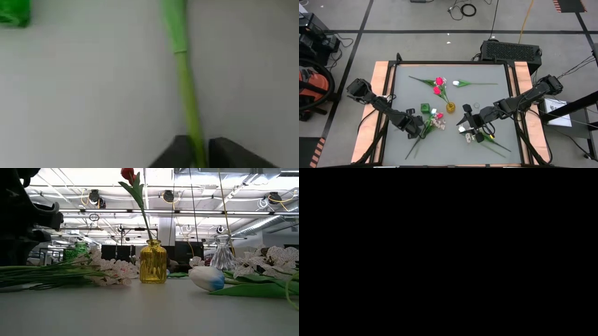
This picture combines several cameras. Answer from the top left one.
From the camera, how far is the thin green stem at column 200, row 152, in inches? 3.9 inches.
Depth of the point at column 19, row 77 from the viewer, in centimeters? 10.8 centimeters.
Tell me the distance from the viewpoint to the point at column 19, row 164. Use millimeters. 111 millimeters.
